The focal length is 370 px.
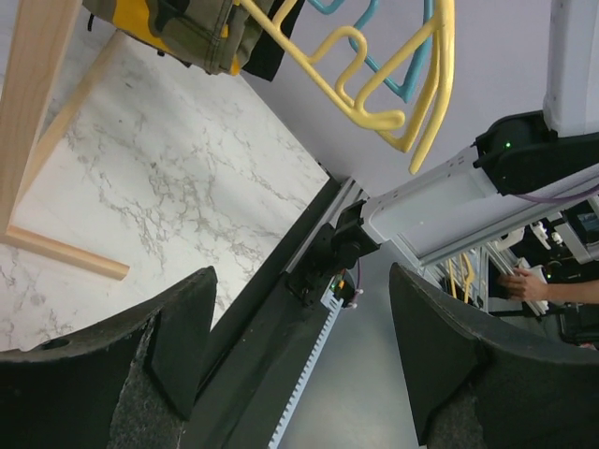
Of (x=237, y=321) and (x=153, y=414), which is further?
(x=237, y=321)

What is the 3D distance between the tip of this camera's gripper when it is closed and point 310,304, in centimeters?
48.8

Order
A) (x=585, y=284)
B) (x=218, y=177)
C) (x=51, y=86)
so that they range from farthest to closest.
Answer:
(x=585, y=284)
(x=218, y=177)
(x=51, y=86)

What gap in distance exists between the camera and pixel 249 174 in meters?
0.683

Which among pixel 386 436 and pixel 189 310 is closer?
pixel 189 310

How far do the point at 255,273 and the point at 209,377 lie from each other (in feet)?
0.578

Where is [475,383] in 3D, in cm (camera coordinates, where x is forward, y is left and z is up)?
(7.3, -3.4, -3.2)

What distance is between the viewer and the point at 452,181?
0.486 meters

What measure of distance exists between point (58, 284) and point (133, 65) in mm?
398

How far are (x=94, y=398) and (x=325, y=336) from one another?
1.919 ft

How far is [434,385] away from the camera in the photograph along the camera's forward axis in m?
0.096

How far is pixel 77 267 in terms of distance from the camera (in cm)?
42.1

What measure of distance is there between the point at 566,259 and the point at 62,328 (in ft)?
4.844

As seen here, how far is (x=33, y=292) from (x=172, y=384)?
0.378 metres

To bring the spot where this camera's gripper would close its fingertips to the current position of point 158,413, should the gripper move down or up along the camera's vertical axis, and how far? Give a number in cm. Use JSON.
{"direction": "down", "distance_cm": 2.9}

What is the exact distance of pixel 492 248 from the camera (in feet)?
4.261

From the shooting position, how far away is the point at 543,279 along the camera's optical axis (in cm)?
130.4

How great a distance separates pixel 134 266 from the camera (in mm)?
466

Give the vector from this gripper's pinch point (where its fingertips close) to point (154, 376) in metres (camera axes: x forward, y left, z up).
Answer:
(-0.061, 0.035, -0.018)

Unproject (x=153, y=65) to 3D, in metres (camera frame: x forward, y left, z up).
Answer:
(0.645, 0.267, 0.284)

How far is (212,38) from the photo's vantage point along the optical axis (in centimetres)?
37.5

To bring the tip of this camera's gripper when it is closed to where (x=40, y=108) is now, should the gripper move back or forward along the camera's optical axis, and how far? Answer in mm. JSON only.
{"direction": "forward", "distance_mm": 99}

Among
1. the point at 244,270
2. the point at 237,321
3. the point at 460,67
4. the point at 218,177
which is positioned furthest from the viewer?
the point at 460,67

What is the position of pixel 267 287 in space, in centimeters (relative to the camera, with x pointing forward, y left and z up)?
(59.7, 6.1, -10.0)

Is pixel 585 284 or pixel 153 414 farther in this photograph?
pixel 585 284

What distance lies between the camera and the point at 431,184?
50.4cm

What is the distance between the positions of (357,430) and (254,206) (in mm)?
409
